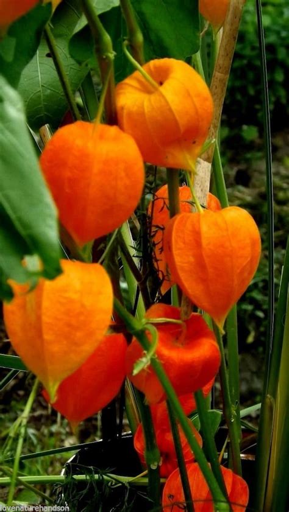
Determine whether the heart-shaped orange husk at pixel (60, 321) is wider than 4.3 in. No.
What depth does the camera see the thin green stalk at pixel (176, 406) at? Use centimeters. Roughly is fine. It's about 46 cm away.
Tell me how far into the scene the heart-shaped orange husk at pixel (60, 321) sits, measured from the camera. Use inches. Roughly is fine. The camera is 15 in from the heart-shaped orange husk at pixel (60, 321).
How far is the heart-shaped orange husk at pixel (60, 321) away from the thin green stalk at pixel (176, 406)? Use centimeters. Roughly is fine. Estimated: 9 cm.
